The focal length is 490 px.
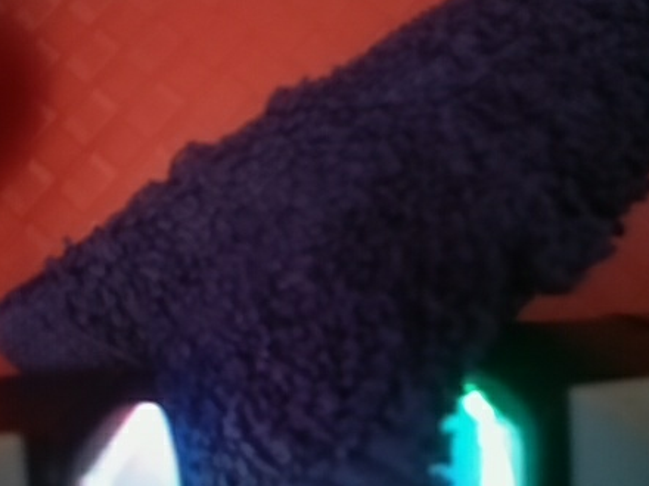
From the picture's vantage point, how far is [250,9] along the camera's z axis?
0.267 ft

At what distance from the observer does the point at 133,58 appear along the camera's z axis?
81 millimetres

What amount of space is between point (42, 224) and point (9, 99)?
24mm

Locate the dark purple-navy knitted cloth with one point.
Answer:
(390, 206)

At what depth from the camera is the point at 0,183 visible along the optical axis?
79 mm

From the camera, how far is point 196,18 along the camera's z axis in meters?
0.081

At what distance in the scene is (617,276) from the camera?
76mm

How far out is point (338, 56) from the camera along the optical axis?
0.262 ft

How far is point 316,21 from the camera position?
0.081m

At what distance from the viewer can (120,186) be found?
7.8 centimetres

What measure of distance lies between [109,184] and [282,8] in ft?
0.138

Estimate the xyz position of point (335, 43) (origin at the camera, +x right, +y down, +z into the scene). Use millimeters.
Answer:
(2, -33, 80)

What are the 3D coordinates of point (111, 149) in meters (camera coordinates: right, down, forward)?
(-0.036, -0.016, 0.079)

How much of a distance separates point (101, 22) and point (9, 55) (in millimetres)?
18
